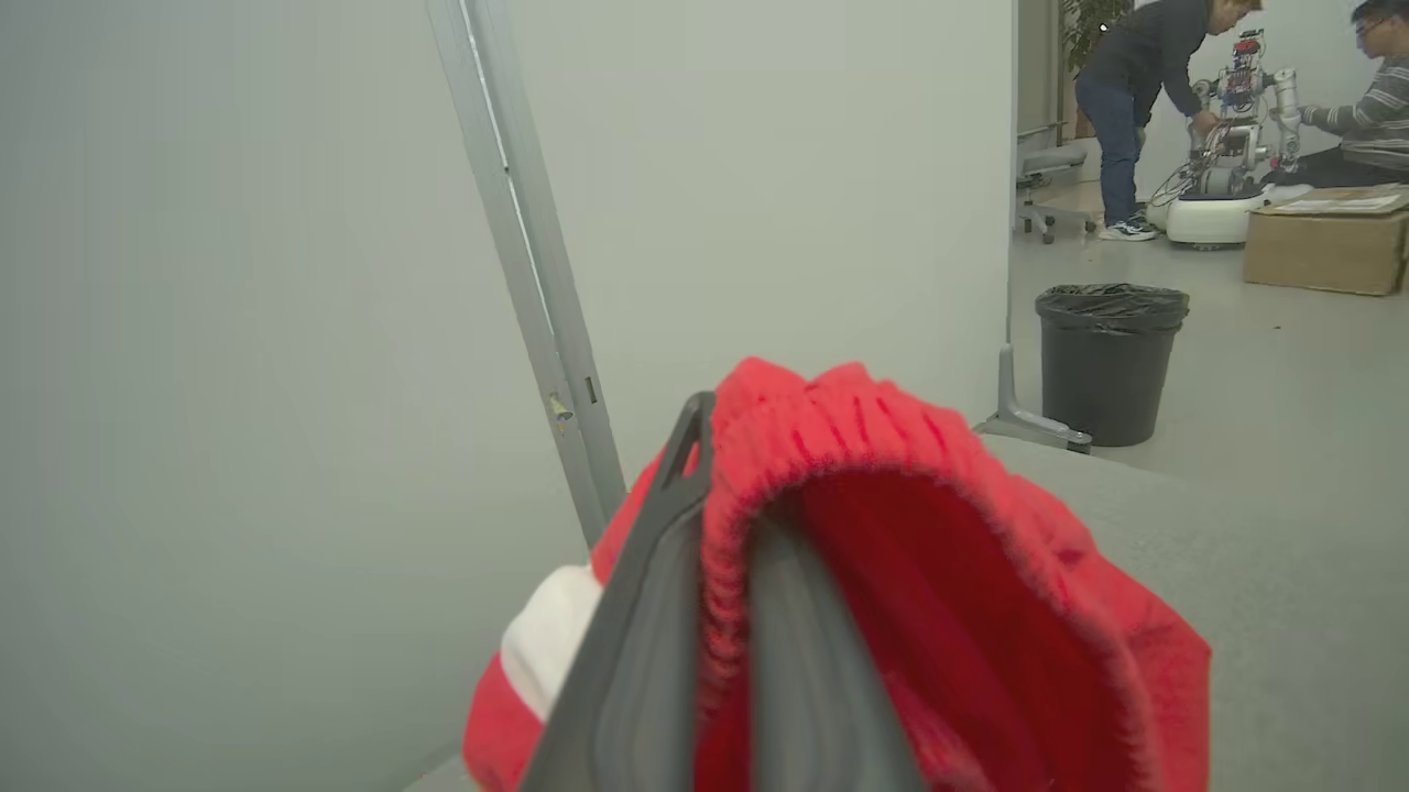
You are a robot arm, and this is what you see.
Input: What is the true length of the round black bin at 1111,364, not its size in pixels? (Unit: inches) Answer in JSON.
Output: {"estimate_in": 14.3}
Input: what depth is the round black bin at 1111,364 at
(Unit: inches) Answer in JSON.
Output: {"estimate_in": 44.0}
